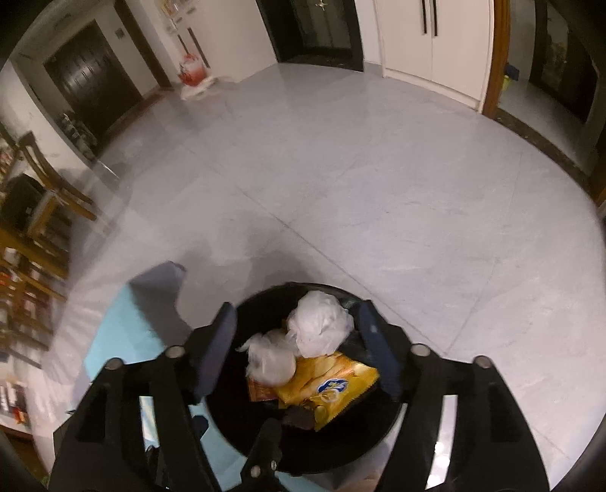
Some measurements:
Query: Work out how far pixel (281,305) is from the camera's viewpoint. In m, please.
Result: 0.274 m.
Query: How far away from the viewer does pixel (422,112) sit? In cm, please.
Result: 89.0 cm.
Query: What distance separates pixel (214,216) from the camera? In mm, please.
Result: 829 mm.
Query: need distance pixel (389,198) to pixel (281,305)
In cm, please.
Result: 56.6 cm.
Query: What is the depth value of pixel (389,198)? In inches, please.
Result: 27.3 in.
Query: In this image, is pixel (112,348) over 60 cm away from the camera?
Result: Nope.
